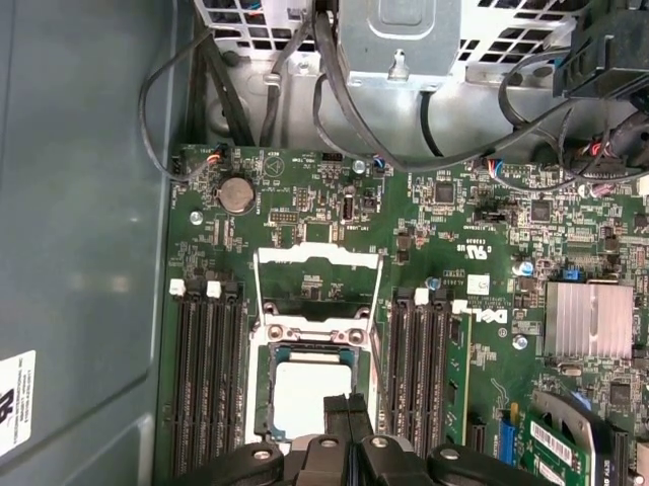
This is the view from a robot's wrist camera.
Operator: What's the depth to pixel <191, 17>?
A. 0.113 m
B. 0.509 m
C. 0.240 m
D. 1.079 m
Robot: C
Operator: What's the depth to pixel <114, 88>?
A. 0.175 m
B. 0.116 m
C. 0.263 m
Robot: A
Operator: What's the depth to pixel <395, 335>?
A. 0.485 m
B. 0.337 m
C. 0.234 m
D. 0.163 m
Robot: C
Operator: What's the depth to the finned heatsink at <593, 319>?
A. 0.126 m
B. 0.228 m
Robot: B
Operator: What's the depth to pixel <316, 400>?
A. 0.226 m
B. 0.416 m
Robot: A
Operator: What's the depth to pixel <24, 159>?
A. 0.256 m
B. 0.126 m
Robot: B
